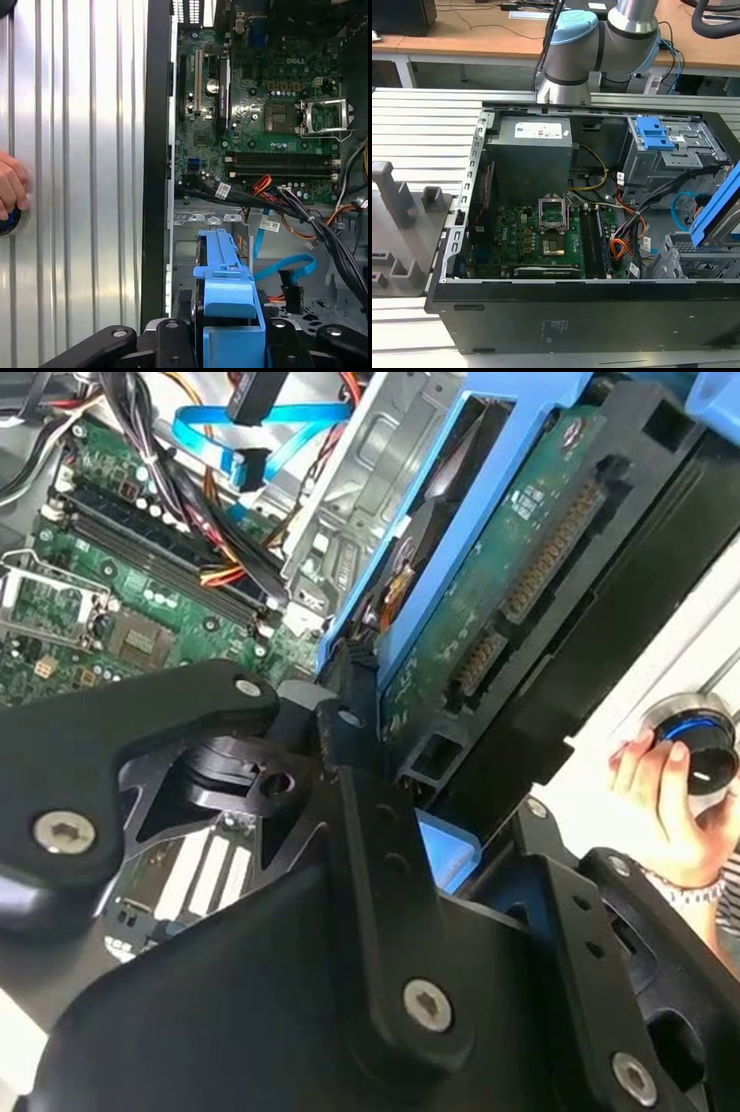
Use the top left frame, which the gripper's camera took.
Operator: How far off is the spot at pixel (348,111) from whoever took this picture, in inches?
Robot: Depth: 15.5in.
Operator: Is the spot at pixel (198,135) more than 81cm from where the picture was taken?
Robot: No
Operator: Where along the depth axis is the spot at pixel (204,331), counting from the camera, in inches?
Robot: 4.1in.
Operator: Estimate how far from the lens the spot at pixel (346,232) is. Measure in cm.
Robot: Roughly 37.8cm from the viewpoint.
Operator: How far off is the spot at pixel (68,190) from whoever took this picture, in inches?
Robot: 17.7in or so.
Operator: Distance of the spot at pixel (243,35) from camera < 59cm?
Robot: Yes
